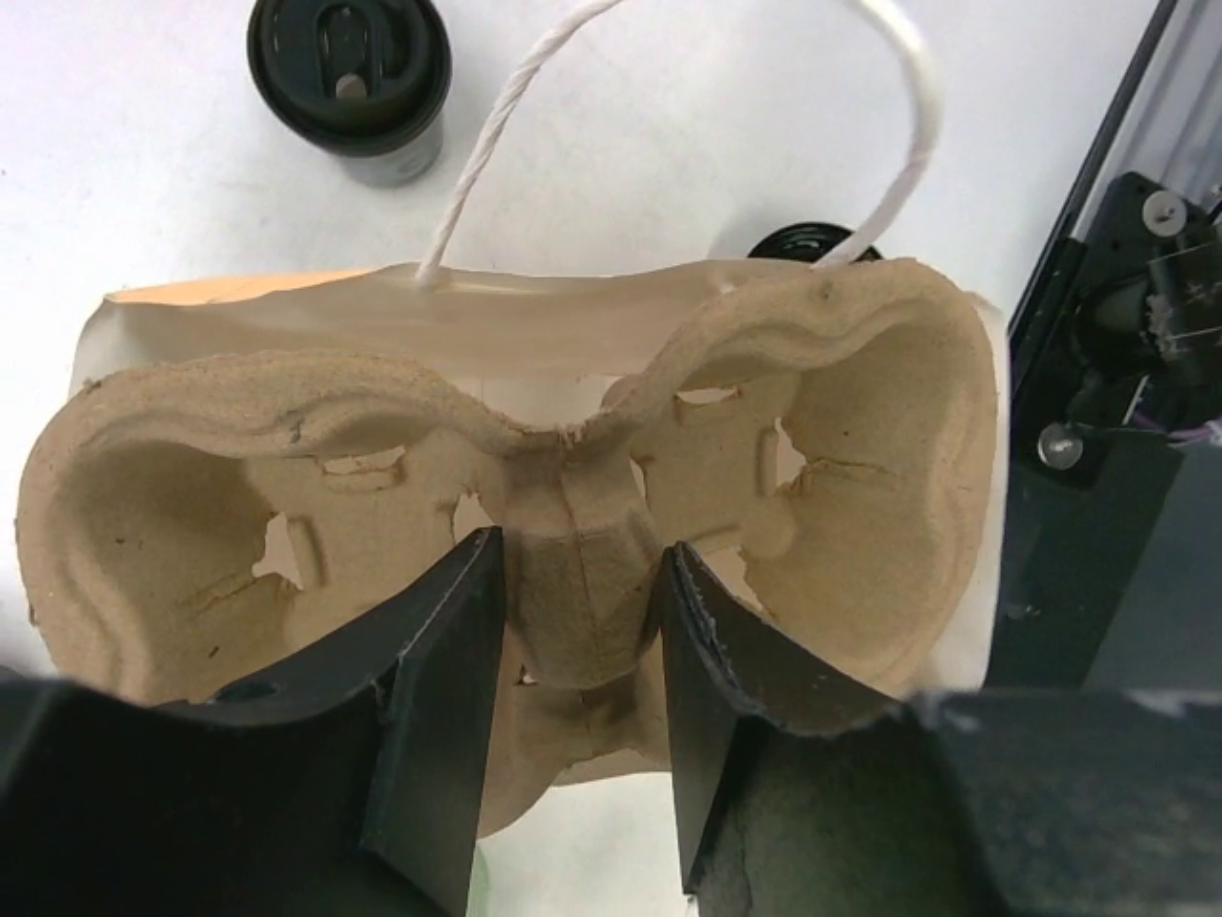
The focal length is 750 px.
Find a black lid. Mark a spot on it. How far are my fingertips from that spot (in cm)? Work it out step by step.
Where the fingertips would meet: pixel (581, 553), depth ≈ 14.9 cm
Black lid: pixel (354, 71), depth ≈ 32.9 cm
Forward = object depth - fingertip depth = 32.9 - 14.9 = 18.0 cm
Right of the fingertips ≈ -10.7 cm
Down from the fingertips ≈ -19.2 cm
Total distance = sqrt(forward^2 + right^2 + down^2) = sqrt(18.0^2 + (-10.7)^2 + (-19.2)^2) = 28.4 cm
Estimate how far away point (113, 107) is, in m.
0.42
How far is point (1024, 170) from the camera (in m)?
0.47
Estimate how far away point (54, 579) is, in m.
0.14
